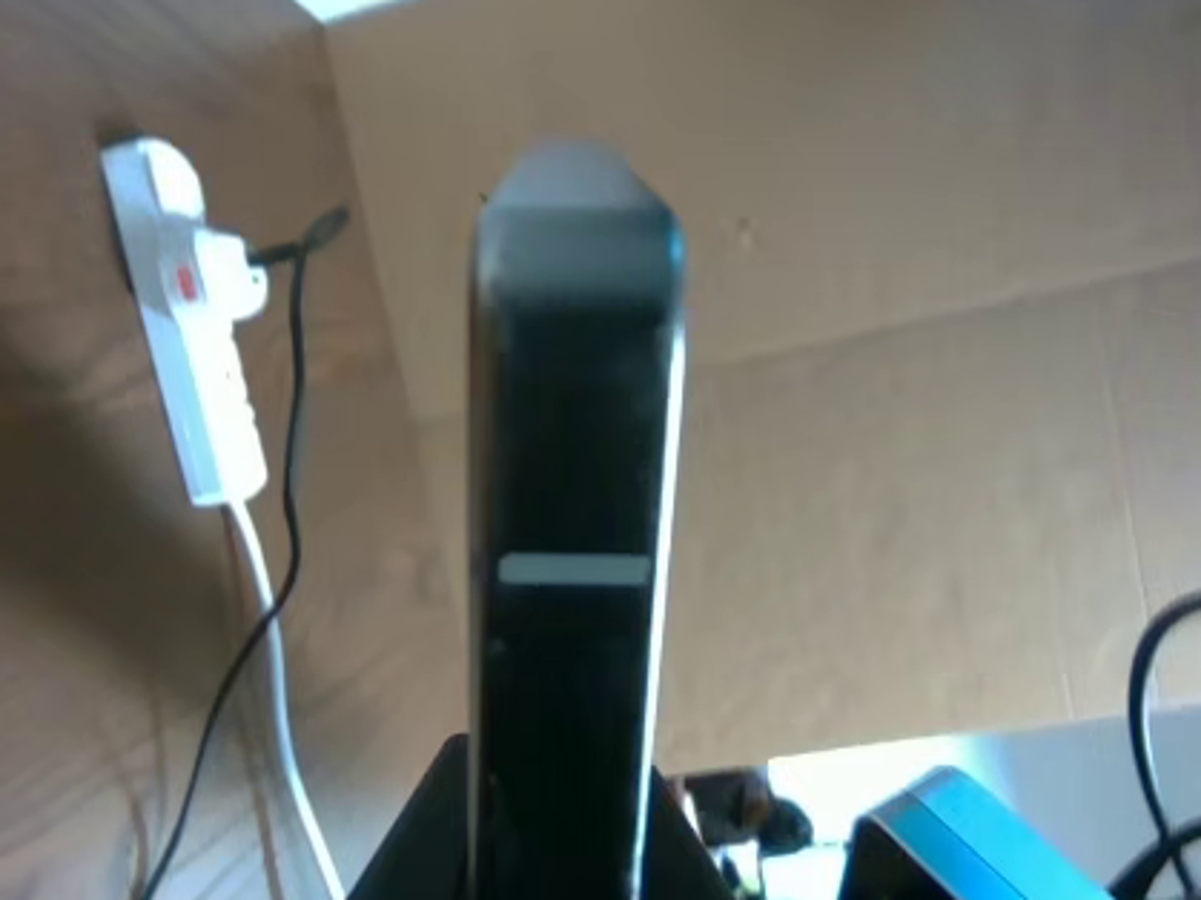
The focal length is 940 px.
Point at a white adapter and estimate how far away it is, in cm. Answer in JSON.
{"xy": [199, 285], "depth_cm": 49.6}
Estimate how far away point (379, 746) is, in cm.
73.0
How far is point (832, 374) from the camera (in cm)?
89.8
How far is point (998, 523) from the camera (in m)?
0.886
